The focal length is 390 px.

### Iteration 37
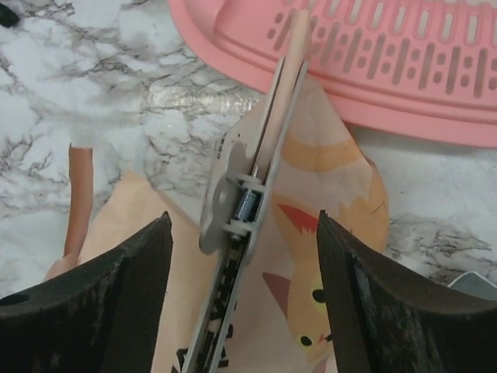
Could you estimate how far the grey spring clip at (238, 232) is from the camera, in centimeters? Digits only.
15.5
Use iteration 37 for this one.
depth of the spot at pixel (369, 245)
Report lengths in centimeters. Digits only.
21.2

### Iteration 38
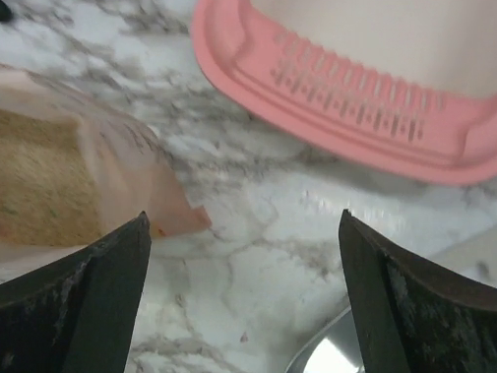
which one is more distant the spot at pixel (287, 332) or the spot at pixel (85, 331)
spot at pixel (287, 332)
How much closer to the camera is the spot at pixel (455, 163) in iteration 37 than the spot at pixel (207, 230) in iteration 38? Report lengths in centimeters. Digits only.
9.1
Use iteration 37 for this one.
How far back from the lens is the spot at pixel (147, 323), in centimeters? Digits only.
11.5

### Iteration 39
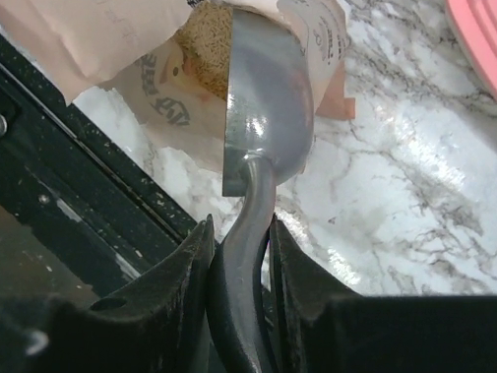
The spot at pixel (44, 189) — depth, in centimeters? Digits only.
46.1

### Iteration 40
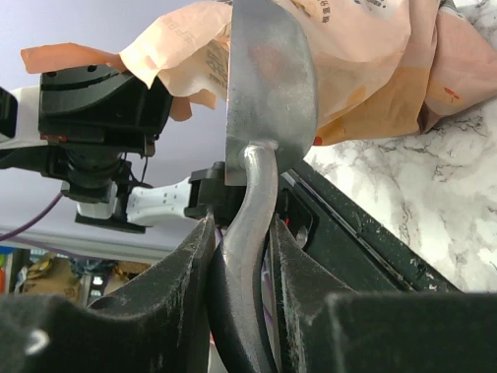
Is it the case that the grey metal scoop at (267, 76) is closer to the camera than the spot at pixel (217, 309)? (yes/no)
No.

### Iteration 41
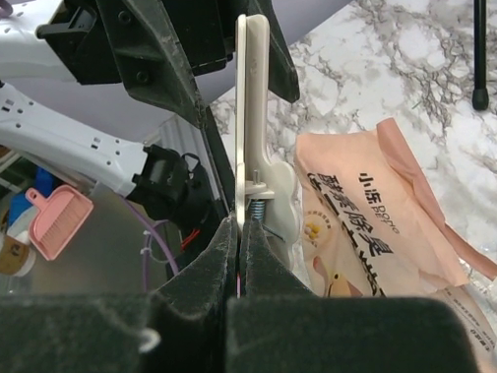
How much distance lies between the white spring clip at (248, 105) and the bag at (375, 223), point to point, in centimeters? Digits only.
20.5
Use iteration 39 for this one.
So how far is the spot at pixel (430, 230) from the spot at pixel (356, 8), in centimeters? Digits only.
23.8
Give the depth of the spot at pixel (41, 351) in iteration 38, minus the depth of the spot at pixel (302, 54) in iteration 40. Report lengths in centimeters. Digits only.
-8.8
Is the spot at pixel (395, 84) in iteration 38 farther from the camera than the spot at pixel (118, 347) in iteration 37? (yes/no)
Yes.
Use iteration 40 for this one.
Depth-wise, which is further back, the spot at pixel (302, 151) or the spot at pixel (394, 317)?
spot at pixel (302, 151)
